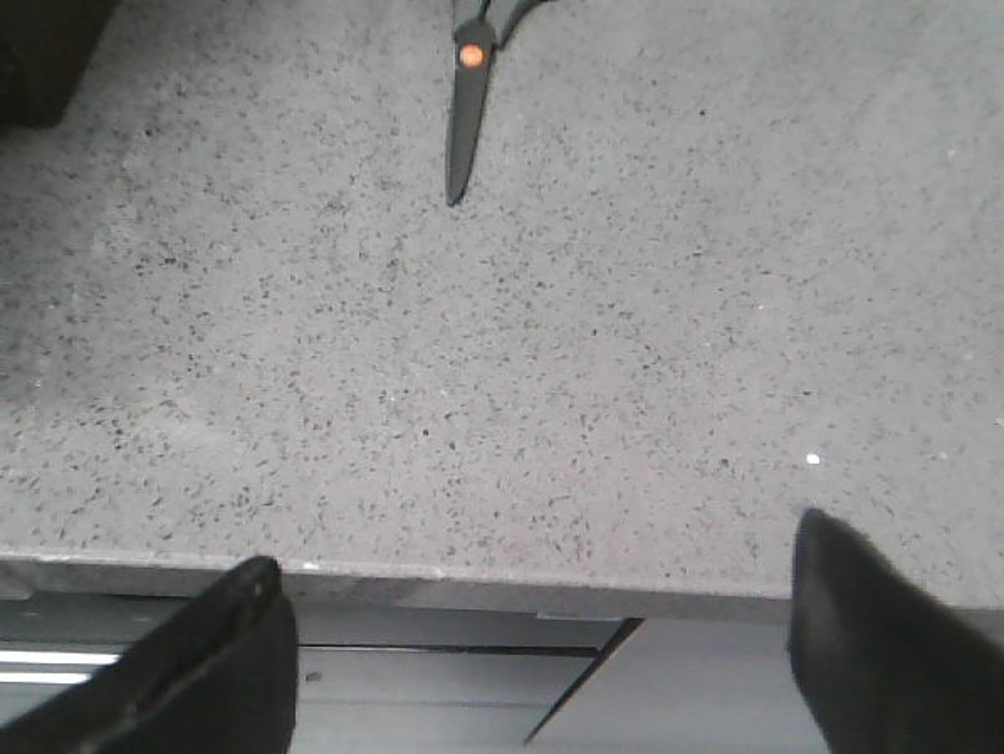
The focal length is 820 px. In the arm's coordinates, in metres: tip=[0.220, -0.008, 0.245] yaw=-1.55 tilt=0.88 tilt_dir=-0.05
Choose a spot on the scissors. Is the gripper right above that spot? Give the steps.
Scissors: at (487, 34)
Spot straight below the gripper: (512, 740)
Offset right in the picture: about -0.012 m
Offset up in the picture: about 0.292 m
Picture right, in the arm's axes = (cos(yaw), sin(yaw)) = (cos(-1.55), sin(-1.55)) = (0.021, -1.000)
Picture up, in the arm's axes = (-sin(yaw), cos(yaw)) = (1.000, 0.021)
Move = offset right * picture right + offset up * picture up = -0.012 * (0.021, -1.000) + 0.292 * (1.000, 0.021) = (0.292, 0.018) m
Goal = tip + move = (0.220, -0.008) + (0.292, 0.018) = (0.512, 0.010) m
Distance to move = sqrt(0.292^2 + 0.018^2) = 0.293 m
Lined up (within 0.02 m)? 0.293 >= 0.02, so no
